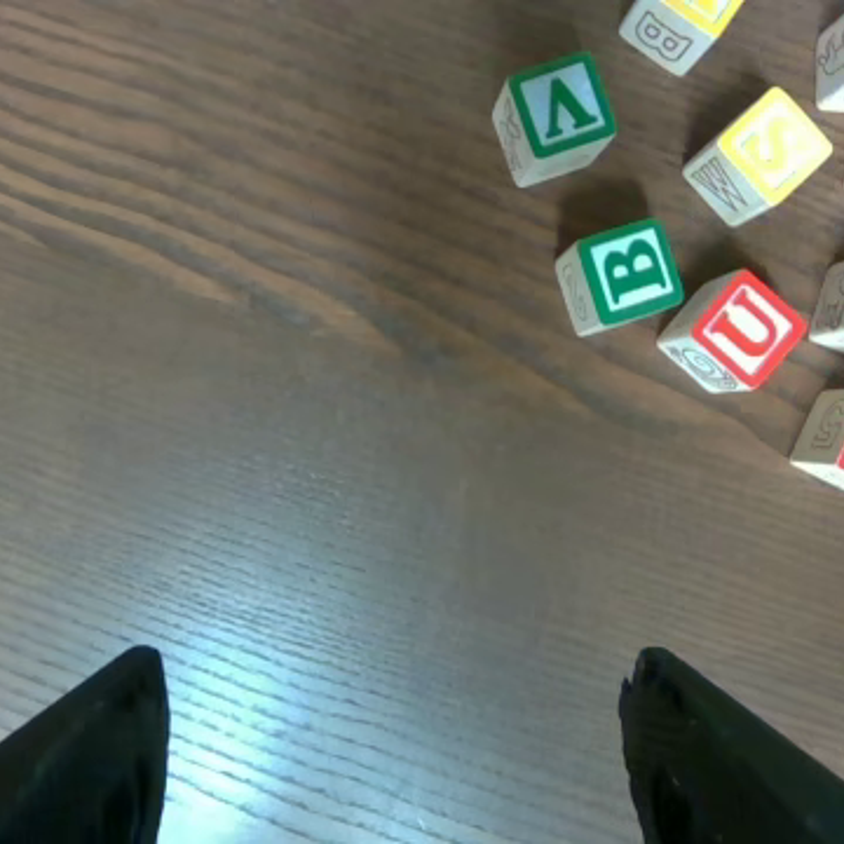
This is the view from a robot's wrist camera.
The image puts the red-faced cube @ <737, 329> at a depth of 25 cm.
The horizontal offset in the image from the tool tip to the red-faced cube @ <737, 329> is 12 cm to the right.
